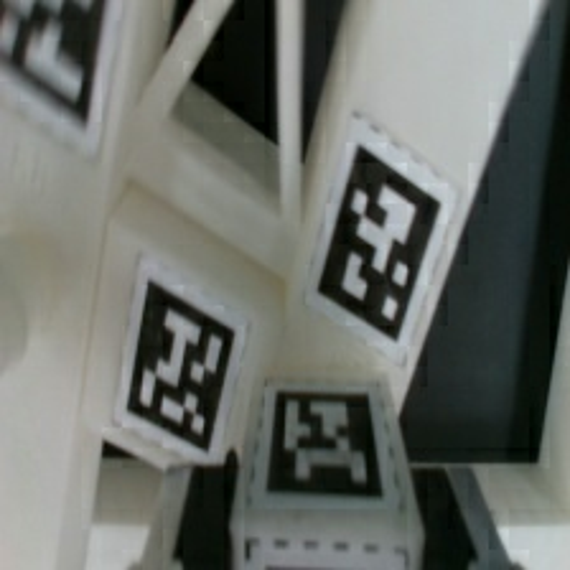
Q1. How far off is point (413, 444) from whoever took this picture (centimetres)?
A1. 21.7 cm

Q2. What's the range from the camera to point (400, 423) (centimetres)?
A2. 21.5 cm

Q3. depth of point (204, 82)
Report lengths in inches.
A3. 6.9 in

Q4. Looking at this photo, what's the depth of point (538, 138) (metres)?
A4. 0.186 m

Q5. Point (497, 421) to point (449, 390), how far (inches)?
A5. 1.2 in

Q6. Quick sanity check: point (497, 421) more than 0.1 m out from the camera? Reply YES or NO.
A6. YES

